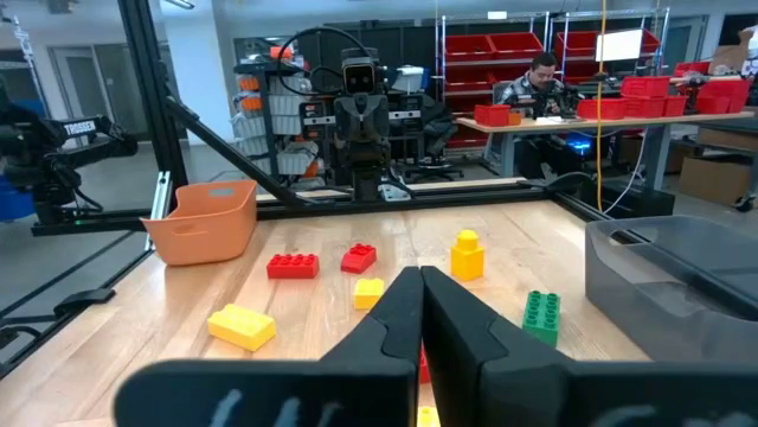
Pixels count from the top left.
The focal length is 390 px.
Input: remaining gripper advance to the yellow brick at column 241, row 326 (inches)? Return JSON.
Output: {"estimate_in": 8.7}
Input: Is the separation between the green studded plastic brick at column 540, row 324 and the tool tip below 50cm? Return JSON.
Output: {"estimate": true}
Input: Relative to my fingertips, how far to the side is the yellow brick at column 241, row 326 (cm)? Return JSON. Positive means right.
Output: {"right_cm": -15.1}
